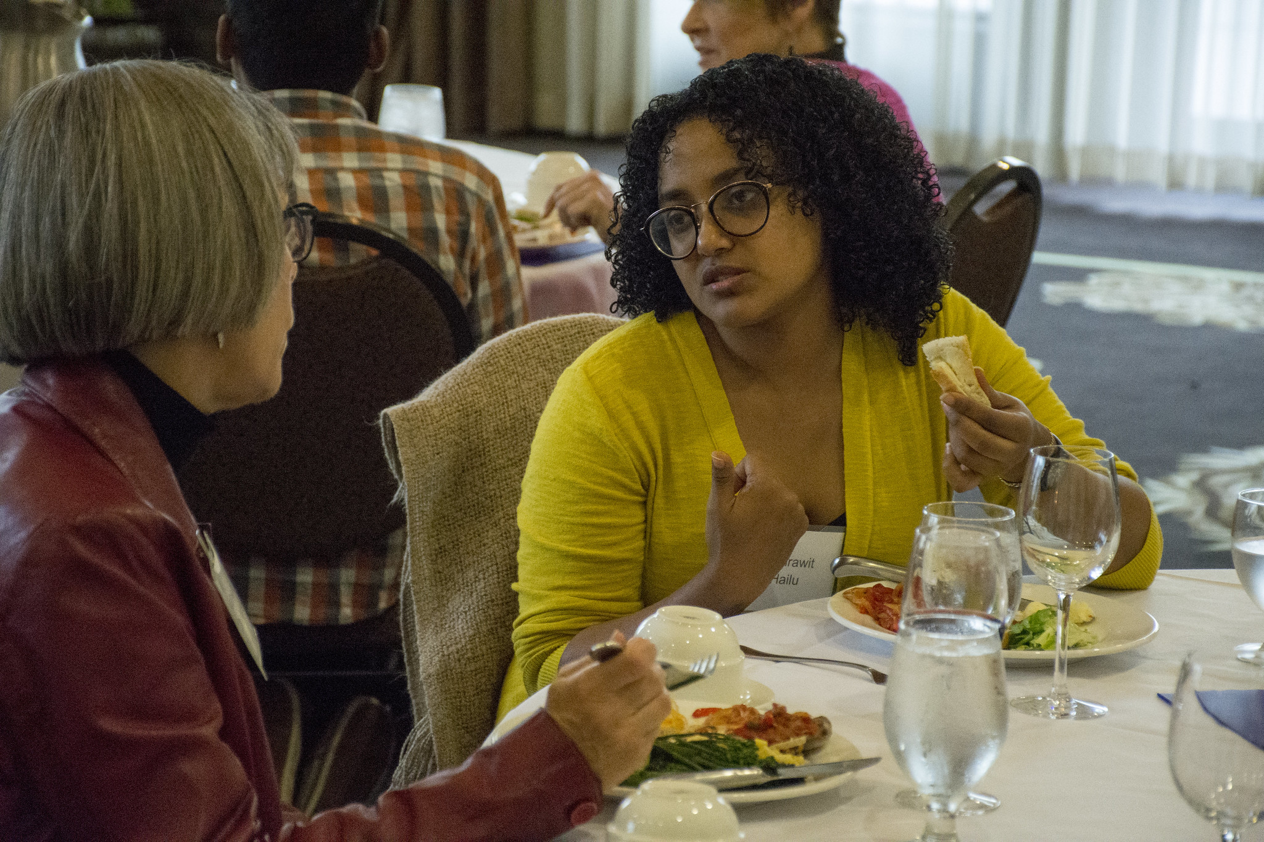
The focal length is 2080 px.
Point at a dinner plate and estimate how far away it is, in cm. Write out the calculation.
Position in the image: (731, 796)
Opposite edges: (506, 717), (855, 773)
Apparent span = √((855 - 506)² + (773 - 717)²) = 353 px
True span ≈ 25.3 cm
Distance from the camera = focal length · true span / apparent span = 2080 · 25.3 / 353 = 149.1 cm
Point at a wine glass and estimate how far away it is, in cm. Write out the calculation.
Position in the image: (1014, 581)
Opposite edges: (958, 813), (986, 503)
Apparent span = √((986 - 958)² + (813 - 503)²) = 311 px
True span ≈ 23.3 cm
Distance from the camera = focal length · true span / apparent span = 2080 · 23.3 / 311 = 155.8 cm
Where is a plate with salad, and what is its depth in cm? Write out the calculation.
Position in the image: (1027, 625)
Opposite edges: (829, 607), (1158, 630)
Apparent span = √((1158 - 829)² + (630 - 607)²) = 330 px
True span ≈ 27.5 cm
Distance from the camera = focal length · true span / apparent span = 2080 · 27.5 / 330 = 173.3 cm
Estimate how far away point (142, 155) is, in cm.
144.0
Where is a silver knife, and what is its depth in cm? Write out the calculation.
Position in the image: (769, 773)
Opposite edges: (655, 778), (880, 757)
Apparent span = √((880 - 655)² + (778 - 757)²) = 226 px
True span ≈ 15.5 cm
Distance from the camera = focal length · true span / apparent span = 2080 · 15.5 / 226 = 142.7 cm
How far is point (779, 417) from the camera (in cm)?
206.4
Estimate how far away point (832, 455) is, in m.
2.07
